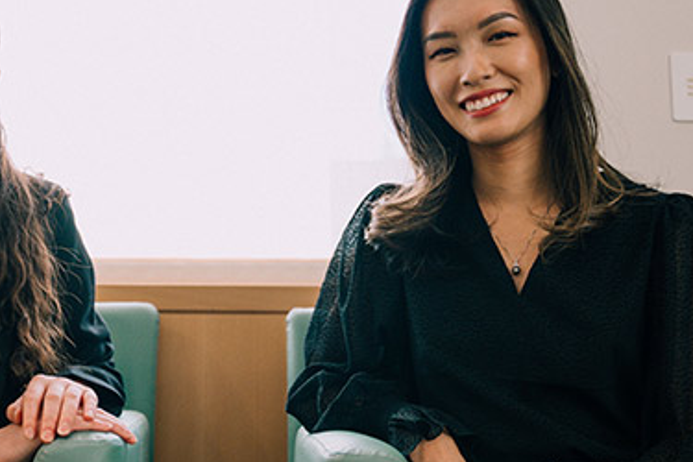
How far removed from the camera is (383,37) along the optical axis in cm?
205

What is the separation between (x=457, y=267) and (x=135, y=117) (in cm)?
102

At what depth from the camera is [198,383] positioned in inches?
67.7

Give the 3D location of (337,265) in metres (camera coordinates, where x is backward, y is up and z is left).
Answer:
(-1.37, -0.05, 0.02)

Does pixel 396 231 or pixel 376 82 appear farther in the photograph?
pixel 376 82

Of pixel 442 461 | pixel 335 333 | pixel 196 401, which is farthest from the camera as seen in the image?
pixel 196 401

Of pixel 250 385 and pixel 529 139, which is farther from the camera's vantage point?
pixel 250 385

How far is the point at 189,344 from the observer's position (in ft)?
5.68

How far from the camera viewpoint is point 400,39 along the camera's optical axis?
141 cm

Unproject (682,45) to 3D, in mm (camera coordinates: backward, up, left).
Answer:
(-1862, 367, -653)

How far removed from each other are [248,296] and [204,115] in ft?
1.61

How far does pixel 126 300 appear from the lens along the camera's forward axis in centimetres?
174

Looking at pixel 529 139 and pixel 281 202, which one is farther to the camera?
pixel 281 202

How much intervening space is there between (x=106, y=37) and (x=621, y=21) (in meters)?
1.11

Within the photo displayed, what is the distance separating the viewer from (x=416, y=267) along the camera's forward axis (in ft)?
4.16

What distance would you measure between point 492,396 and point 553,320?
0.43ft

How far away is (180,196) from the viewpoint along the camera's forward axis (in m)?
1.98

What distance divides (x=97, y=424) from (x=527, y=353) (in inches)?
22.2

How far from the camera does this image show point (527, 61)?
131cm

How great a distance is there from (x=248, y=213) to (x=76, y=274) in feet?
2.06

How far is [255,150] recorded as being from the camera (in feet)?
6.54

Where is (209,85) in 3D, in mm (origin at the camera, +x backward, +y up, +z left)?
(-2018, 336, 319)

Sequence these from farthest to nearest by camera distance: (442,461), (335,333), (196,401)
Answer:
(196,401)
(335,333)
(442,461)
